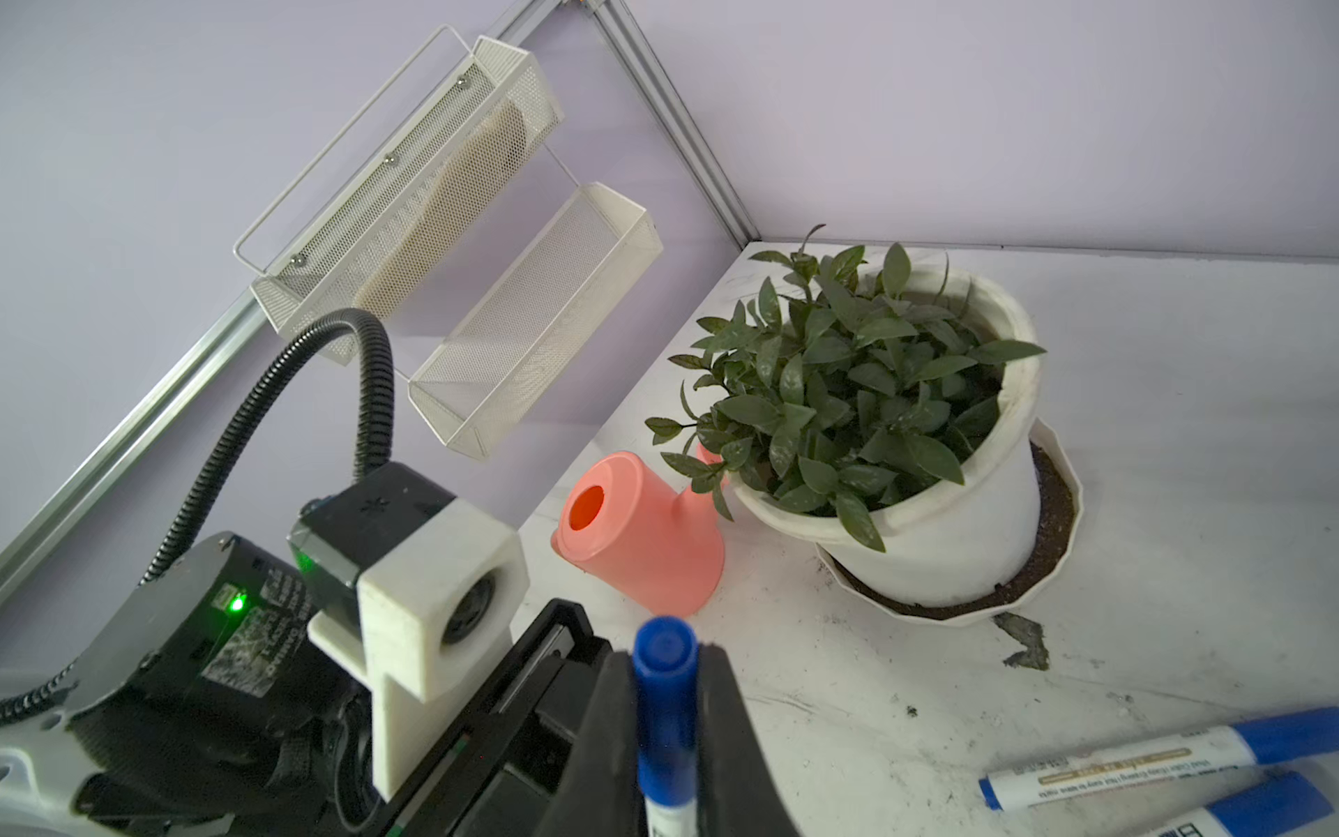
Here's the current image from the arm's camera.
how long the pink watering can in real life approx. 14.4 cm
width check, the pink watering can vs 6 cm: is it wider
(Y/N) Y
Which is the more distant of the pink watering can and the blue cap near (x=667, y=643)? the pink watering can
